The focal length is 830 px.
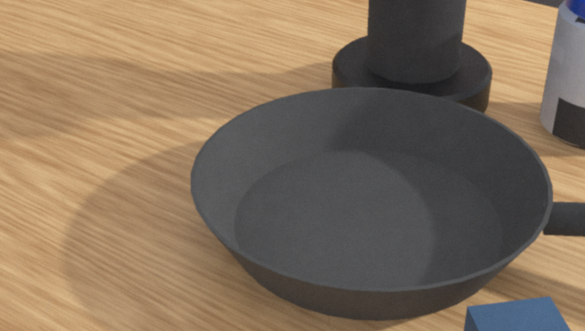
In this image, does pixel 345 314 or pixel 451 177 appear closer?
pixel 345 314

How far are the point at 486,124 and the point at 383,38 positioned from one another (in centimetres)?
11.7

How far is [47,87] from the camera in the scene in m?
0.754

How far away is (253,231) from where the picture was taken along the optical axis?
56.9cm

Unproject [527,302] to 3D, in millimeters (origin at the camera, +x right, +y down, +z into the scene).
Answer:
(128, 75, 451)

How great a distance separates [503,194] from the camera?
23.07 inches

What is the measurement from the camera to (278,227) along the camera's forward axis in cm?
57.2

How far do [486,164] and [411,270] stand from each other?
121mm

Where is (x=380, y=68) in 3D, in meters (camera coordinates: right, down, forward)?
(0.074, -0.081, 0.691)

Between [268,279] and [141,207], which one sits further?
[141,207]

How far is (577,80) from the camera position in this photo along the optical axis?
0.631 metres

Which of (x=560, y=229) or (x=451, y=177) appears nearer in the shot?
(x=560, y=229)

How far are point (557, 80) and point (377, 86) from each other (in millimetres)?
143

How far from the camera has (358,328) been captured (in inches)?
19.53

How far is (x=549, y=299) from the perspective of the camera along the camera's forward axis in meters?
0.453

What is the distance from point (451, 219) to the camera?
1.896ft

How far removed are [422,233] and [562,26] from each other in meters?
0.204

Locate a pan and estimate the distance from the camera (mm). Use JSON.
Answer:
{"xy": [386, 201], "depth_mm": 597}
